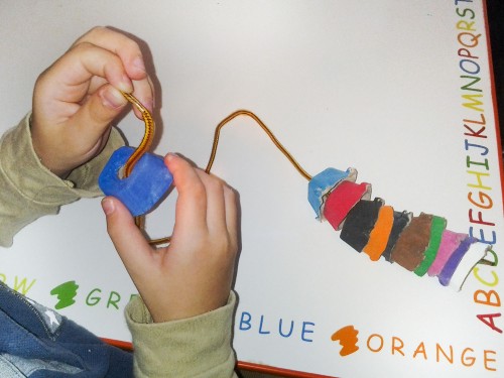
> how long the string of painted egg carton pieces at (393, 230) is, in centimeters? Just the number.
13.0
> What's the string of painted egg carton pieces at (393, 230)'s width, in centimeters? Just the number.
4.0
